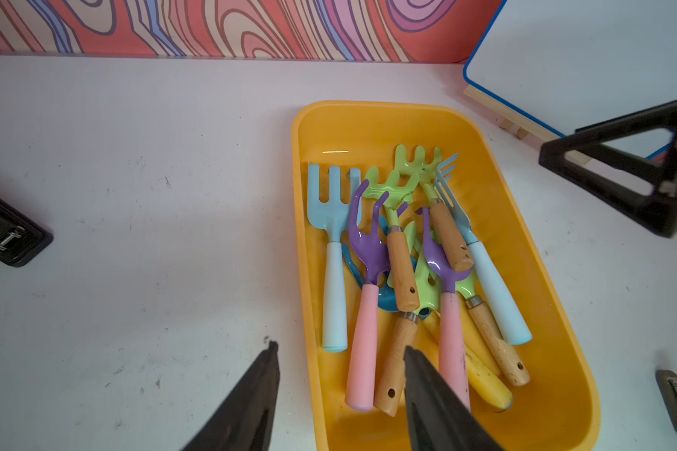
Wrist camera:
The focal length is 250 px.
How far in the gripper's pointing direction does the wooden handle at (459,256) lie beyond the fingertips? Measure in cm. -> 16.5
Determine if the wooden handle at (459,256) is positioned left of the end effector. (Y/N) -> N
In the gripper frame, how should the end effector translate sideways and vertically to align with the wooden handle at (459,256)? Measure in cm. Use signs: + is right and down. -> 13.0, 6.6
